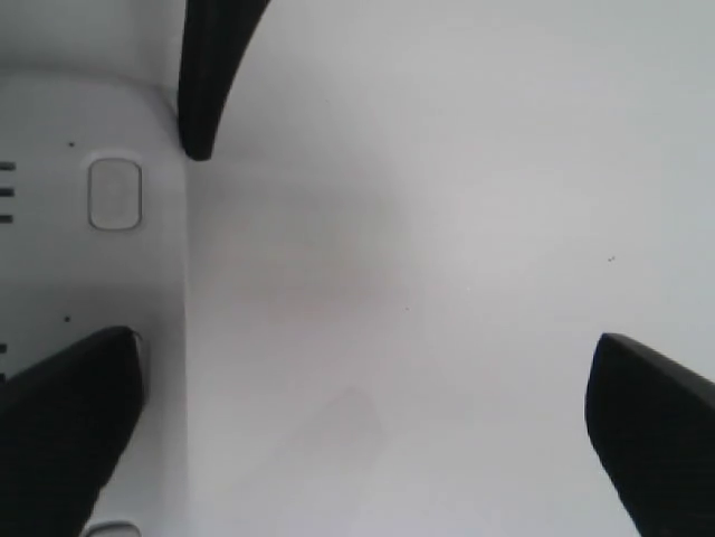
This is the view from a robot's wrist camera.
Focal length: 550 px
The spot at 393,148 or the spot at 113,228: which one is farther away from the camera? The spot at 393,148.
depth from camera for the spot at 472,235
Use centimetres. Approximately 18.9 cm.
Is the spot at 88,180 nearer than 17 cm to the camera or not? Yes.
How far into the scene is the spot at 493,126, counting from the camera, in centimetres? Approximately 20.0 cm.
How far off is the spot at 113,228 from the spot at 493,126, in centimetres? Approximately 13.3 cm.
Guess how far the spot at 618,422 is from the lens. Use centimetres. Approximately 10.9 cm.
